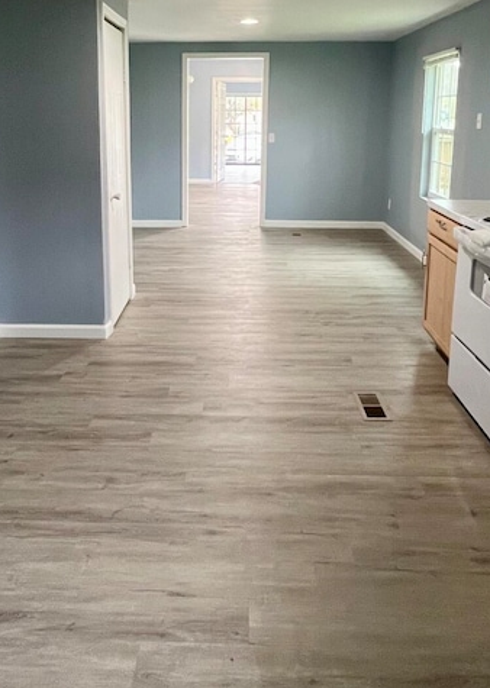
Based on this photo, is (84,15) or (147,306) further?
(147,306)

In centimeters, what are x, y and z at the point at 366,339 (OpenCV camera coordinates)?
(82, -4, 446)

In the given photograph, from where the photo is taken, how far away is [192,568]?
2.29 metres

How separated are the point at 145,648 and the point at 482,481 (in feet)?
4.91

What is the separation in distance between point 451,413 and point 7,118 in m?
3.16

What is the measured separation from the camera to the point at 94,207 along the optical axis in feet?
13.9

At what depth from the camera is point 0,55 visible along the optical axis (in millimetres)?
4004

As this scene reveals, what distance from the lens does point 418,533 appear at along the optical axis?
2.43 meters

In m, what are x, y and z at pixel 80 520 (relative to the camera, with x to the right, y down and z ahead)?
(-0.59, 0.63, 2.55)

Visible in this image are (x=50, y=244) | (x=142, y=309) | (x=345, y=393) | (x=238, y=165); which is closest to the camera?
(x=345, y=393)

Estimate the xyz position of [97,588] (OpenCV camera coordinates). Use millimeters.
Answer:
(-450, 750, 2213)

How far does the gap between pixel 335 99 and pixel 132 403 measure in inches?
226

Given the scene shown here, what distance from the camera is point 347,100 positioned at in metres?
7.87

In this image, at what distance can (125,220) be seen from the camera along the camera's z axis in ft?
16.4

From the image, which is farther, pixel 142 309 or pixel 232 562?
pixel 142 309

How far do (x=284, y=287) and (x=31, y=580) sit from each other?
3832mm

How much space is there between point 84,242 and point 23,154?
0.66m

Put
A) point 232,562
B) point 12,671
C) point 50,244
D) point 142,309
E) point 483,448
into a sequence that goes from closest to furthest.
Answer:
point 12,671, point 232,562, point 483,448, point 50,244, point 142,309

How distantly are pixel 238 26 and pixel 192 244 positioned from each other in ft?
7.85

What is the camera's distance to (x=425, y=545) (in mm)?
2367

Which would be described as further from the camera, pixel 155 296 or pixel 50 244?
pixel 155 296

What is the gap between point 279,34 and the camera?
701cm

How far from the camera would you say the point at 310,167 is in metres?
8.16
